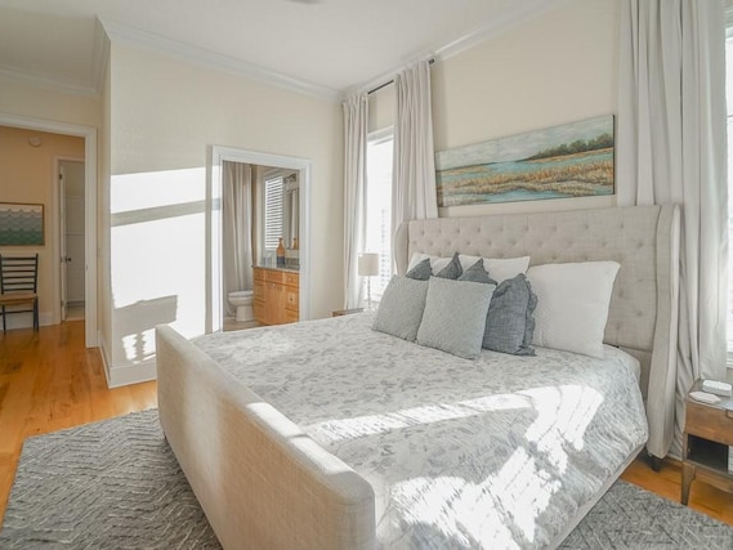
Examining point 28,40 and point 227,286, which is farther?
point 227,286

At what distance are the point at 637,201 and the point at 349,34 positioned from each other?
100.0 inches

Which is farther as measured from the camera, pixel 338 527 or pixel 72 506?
pixel 72 506

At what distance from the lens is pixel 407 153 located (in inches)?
145

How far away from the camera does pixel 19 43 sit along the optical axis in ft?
11.5

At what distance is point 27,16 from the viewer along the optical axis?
3113 millimetres

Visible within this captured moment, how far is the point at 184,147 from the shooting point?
11.8 ft

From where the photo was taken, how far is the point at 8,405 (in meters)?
2.94

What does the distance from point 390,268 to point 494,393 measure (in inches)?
97.9

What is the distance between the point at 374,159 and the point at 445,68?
1231mm

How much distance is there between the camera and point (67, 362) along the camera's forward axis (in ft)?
13.2

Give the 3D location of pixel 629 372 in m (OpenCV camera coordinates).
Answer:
(1.36, 0.51, 1.98)

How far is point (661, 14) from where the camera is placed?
209cm

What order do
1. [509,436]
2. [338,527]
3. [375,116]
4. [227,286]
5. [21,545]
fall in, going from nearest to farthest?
[338,527], [509,436], [21,545], [375,116], [227,286]

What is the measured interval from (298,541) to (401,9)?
3284mm

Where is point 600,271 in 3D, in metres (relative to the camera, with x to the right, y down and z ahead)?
(1.29, -0.02, 2.11)

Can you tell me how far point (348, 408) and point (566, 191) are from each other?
2.13 m

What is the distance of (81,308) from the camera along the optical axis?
6888 millimetres

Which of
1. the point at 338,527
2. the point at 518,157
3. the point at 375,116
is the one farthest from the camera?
the point at 375,116

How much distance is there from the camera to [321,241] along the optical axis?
4.58 metres

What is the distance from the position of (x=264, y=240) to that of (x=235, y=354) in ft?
15.9

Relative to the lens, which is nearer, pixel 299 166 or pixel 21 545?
pixel 21 545

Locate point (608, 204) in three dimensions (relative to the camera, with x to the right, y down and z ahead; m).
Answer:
(1.53, -0.45, 2.42)
